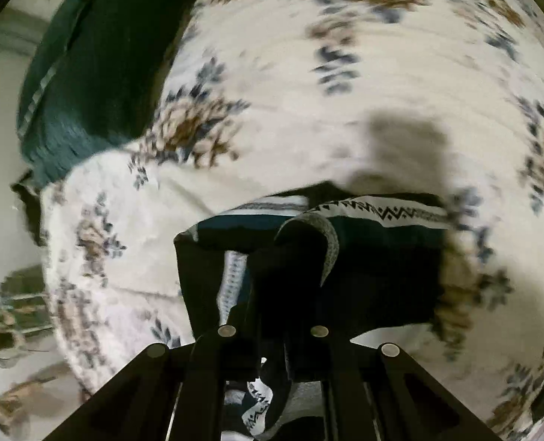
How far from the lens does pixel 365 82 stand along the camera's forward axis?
0.665 ft

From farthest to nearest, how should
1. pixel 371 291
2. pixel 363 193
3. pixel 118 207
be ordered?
1. pixel 118 207
2. pixel 363 193
3. pixel 371 291

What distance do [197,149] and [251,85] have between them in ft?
0.344

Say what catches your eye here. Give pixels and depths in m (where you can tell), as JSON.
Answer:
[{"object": "dark green pillow", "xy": [87, 77]}, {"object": "garment", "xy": [367, 242], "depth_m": 0.146}]

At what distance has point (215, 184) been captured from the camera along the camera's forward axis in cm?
25.9

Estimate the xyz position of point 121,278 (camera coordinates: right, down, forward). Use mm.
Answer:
(-250, 94, 313)

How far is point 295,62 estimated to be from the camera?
0.745 feet

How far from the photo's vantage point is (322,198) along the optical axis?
0.719ft

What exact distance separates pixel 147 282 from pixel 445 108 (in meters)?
0.441

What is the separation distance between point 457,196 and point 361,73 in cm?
16.6

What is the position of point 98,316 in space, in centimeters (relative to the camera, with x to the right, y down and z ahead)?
(-35.5, 19.3, 33.9)

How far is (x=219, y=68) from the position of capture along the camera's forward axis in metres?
0.264

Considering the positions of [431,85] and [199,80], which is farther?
[199,80]

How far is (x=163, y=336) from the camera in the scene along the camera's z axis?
27.7 centimetres

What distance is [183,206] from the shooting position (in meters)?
0.274

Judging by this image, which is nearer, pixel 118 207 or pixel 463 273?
pixel 463 273

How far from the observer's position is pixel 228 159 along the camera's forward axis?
0.255m

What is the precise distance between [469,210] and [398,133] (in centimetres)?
10.7
